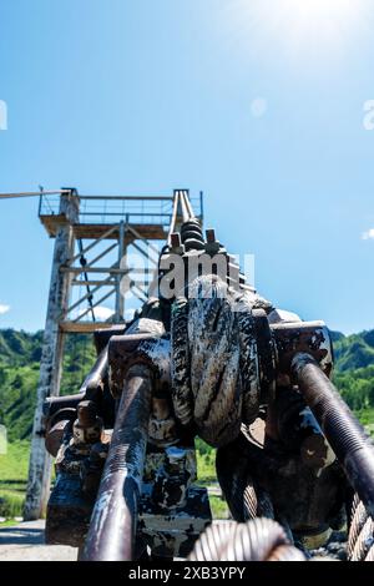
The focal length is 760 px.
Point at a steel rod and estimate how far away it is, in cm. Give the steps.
Location: (121, 474)
Endpoints: (106, 559), (141, 364)
Size in pixels = sqrt((141 - 106)^2 + (559 - 364)^2) = 198 px
Real size: about 21.5 cm
Distance = focal length * real size / size in pixels = 760 * 21.5 / 198 = 82.5 cm
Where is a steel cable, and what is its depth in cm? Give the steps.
Location: (246, 542)
Endpoints: (195, 544), (299, 550)
Size in pixels = sqrt((299 - 195)^2 + (550 - 544)^2) = 104 px
Real size: about 10.5 cm
Distance = focal length * real size / size in pixels = 760 * 10.5 / 104 = 76.7 cm
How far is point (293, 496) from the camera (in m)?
0.932
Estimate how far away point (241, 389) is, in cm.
89.8
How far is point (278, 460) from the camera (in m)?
0.937
